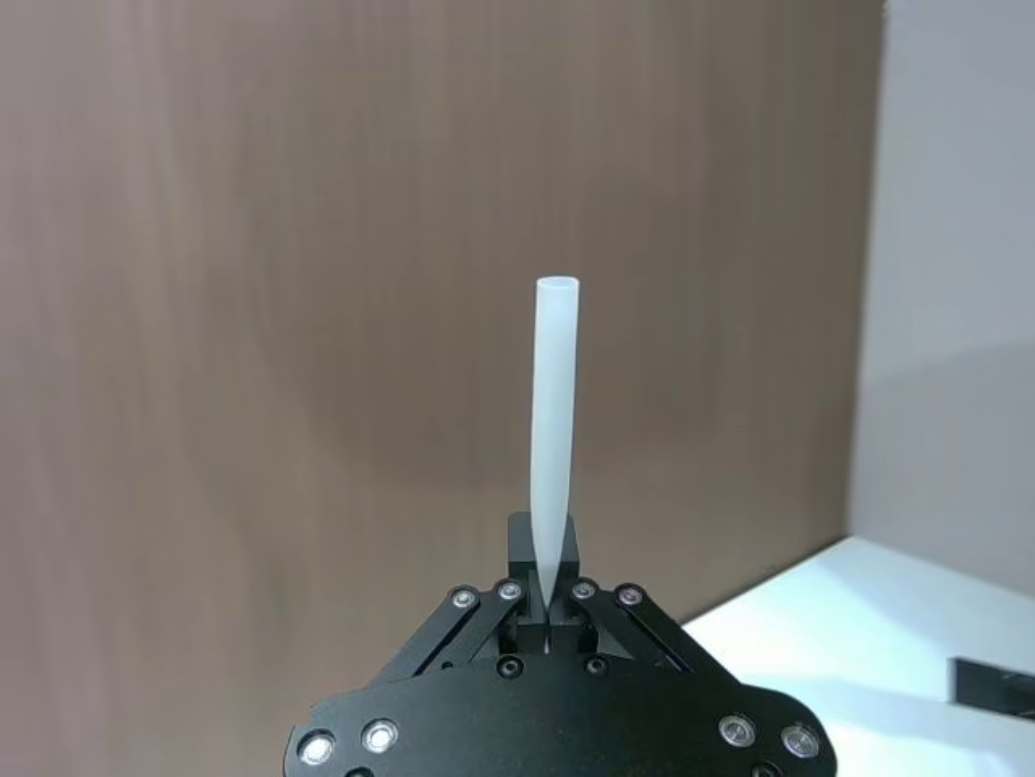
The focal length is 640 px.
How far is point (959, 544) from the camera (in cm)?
64.5
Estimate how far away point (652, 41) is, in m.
0.49
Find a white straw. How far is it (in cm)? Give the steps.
Pixel: (555, 292)
Edges: (544, 599), (558, 277)
Size in the image = √((558 - 544)² + (599 - 277)²) = 322 px
Physical size ≈ 8.0 cm
Depth = focal length · physical size / size in the image = 640 · 8.0 / 322 = 15.9 cm
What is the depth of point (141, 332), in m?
0.32
